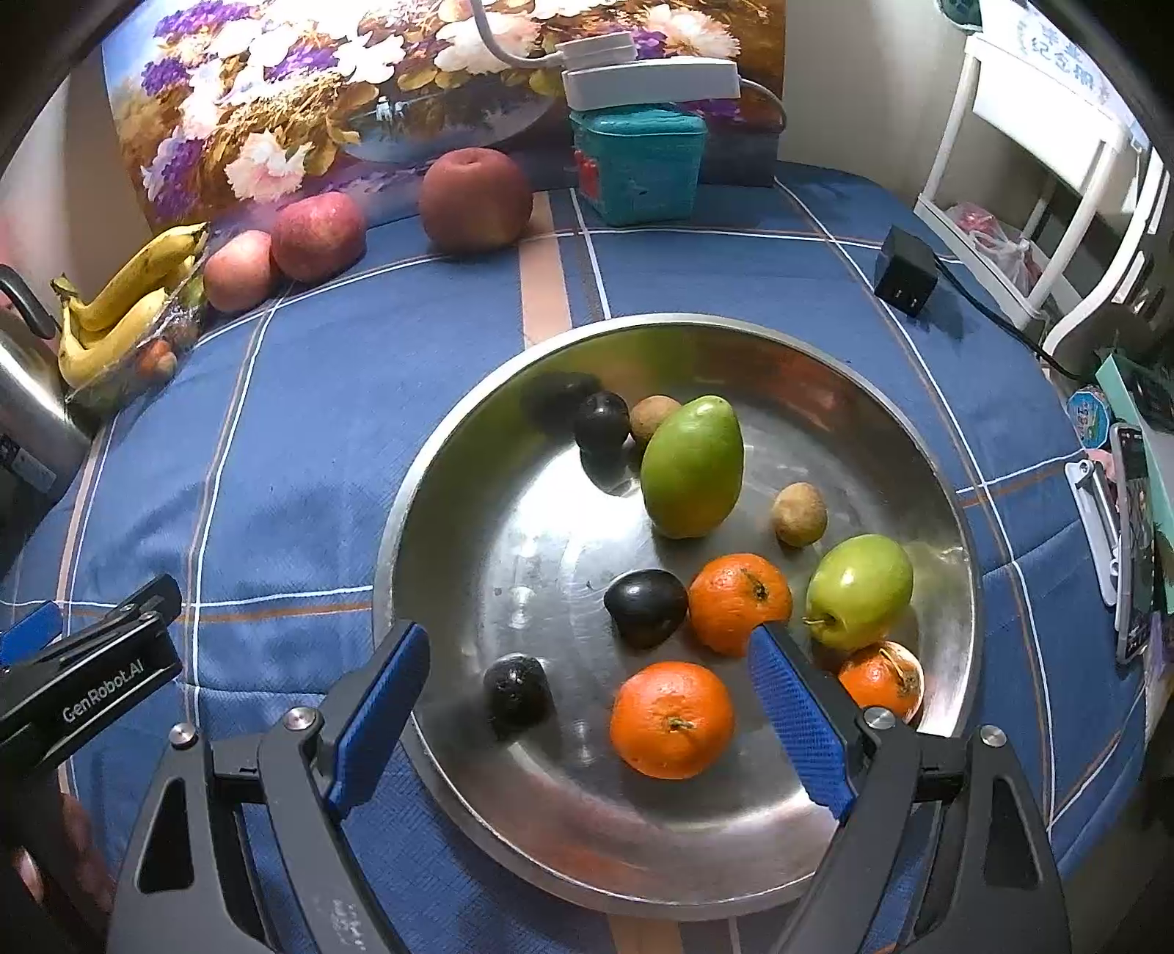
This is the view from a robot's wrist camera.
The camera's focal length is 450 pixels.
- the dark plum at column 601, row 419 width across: 2.3 centimeters
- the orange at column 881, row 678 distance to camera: 12.3 centimeters
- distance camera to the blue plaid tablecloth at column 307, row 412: 21.3 centimeters
